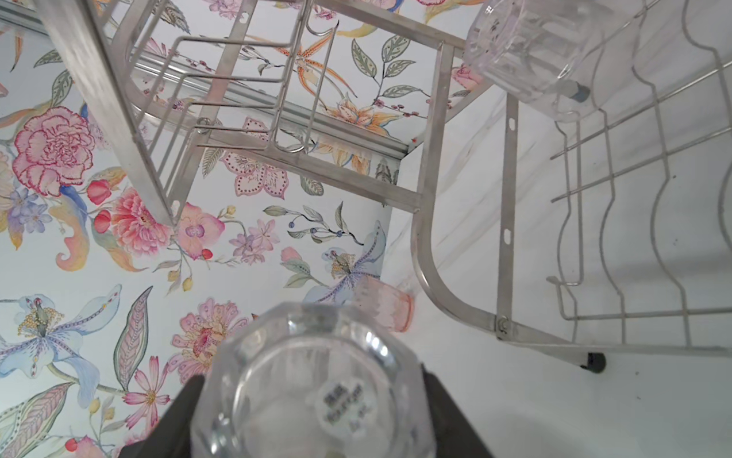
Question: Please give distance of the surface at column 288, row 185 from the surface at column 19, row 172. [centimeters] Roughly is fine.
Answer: roughly 52 centimeters

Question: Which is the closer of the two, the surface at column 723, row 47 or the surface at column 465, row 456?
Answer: Pretty sure it's the surface at column 465, row 456.

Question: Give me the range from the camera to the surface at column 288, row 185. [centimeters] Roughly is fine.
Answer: It's about 81 centimeters away.

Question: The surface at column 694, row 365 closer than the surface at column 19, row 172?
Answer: yes

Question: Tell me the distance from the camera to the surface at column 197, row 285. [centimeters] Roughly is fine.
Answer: Maybe 72 centimeters.

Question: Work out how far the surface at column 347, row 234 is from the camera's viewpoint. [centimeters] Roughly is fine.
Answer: I'd say 84 centimeters.

